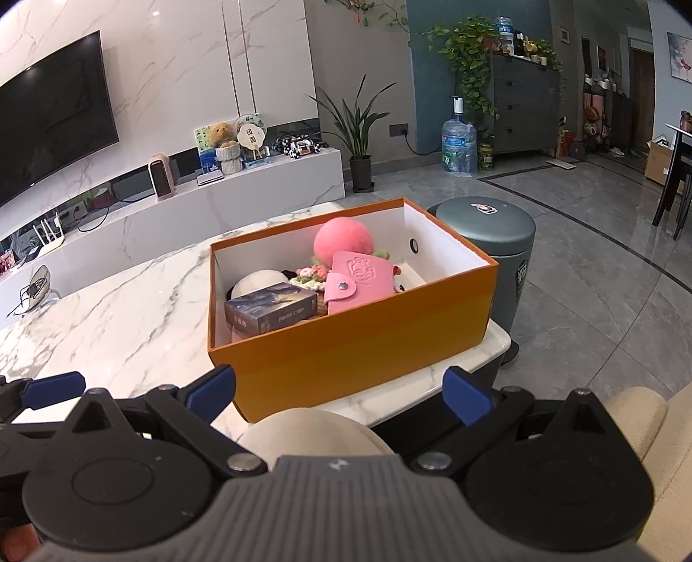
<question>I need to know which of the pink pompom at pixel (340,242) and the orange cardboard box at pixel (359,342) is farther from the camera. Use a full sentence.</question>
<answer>Between the pink pompom at pixel (340,242) and the orange cardboard box at pixel (359,342), the one lying at greater depth is the pink pompom.</answer>
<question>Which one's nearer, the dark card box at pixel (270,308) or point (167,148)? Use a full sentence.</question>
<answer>Between the dark card box at pixel (270,308) and point (167,148), the one that comes first in depth is the dark card box at pixel (270,308).</answer>
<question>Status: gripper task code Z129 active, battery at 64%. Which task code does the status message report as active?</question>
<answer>Z129</answer>
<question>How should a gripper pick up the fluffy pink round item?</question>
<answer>Squeeze it gently from both sides</answer>
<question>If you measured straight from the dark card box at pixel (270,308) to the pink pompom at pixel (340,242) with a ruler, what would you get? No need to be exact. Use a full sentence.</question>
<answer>Taking depth into account, the dark card box at pixel (270,308) and the pink pompom at pixel (340,242) are 14 centimeters apart.</answer>
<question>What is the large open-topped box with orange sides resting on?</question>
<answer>The white marble-patterned table</answer>
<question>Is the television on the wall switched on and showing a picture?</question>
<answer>No, its screen is dark.</answer>
